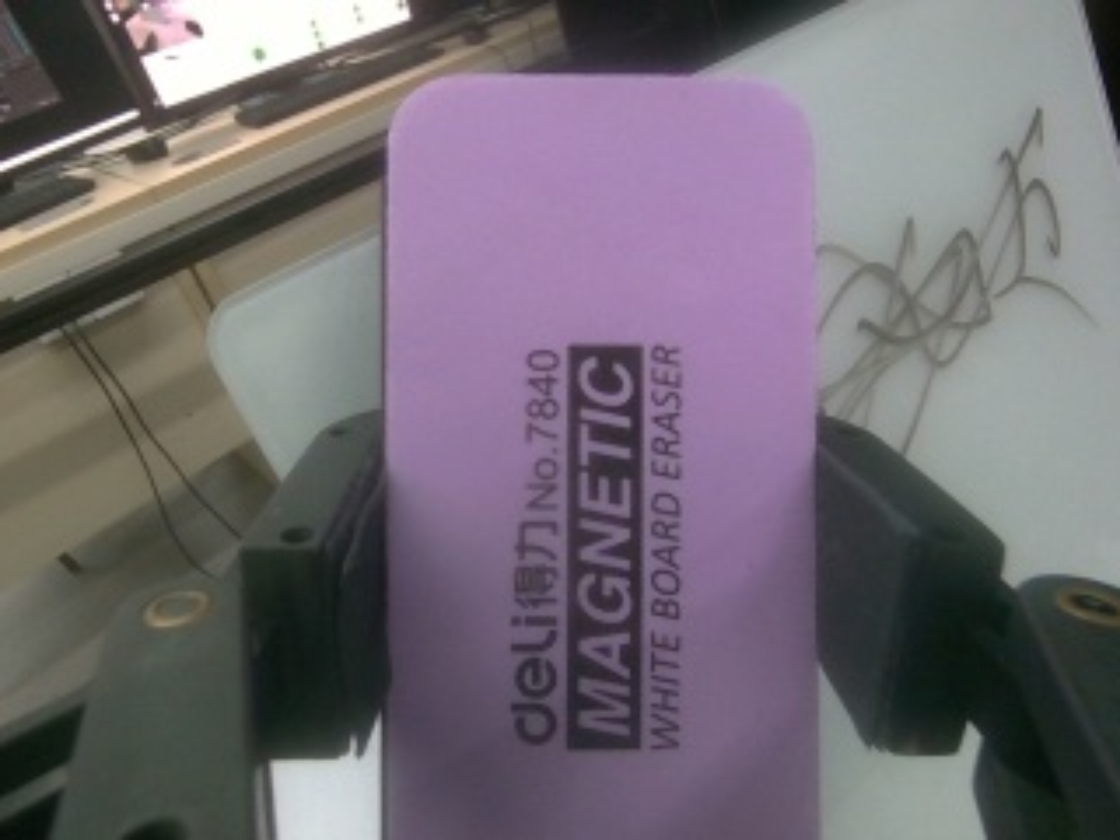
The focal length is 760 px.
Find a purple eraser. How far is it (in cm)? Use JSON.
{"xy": [603, 708], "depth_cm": 8.6}
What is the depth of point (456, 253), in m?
0.083
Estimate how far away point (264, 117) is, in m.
1.433
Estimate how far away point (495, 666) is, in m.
0.085
